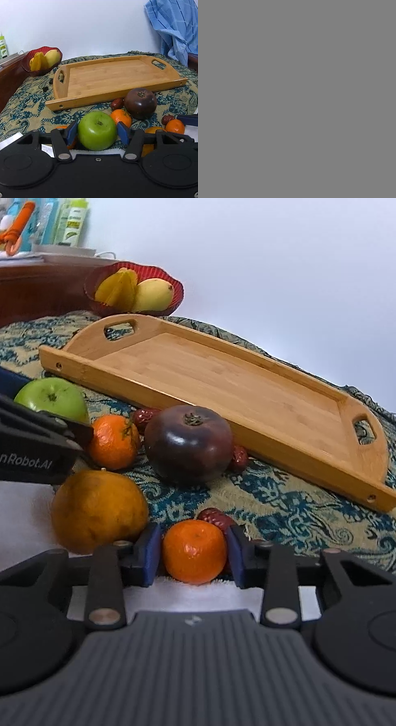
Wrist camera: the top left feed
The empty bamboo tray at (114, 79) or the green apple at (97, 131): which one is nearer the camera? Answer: The green apple, it seems.
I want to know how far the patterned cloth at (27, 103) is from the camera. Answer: 283 millimeters from the camera.
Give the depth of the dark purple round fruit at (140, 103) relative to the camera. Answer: 194 millimeters or so.
